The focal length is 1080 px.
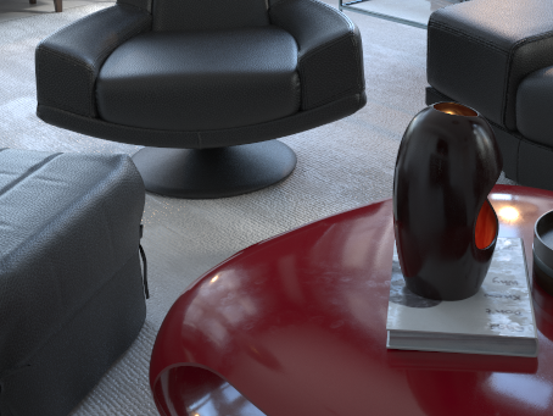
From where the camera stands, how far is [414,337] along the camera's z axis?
1543mm

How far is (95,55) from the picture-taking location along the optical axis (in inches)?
107

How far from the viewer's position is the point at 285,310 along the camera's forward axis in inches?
65.9

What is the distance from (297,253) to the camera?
1851 mm

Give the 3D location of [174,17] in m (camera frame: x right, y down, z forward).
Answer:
(-0.29, -0.55, 3.09)

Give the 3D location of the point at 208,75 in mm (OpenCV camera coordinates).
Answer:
(-164, -323, 2616)

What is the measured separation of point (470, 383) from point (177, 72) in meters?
1.37

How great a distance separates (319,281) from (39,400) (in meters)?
0.51

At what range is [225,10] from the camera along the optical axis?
122 inches

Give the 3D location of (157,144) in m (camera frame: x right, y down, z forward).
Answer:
(-0.30, -0.16, 2.68)

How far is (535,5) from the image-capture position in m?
2.82

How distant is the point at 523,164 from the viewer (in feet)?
8.77

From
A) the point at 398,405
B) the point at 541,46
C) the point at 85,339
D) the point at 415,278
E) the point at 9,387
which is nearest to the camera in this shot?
the point at 398,405

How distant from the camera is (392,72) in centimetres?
375

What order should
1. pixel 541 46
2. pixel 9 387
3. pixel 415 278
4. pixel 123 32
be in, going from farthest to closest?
pixel 123 32 > pixel 541 46 > pixel 9 387 > pixel 415 278

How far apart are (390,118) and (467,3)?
1.86 feet

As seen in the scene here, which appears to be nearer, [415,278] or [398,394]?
[398,394]

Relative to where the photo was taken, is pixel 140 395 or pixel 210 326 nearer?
pixel 210 326

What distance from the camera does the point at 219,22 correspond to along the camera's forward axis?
10.2 feet

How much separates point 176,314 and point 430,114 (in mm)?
540

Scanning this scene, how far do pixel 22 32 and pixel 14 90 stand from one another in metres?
0.88

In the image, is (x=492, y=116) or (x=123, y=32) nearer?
(x=492, y=116)

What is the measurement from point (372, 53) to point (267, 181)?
128cm
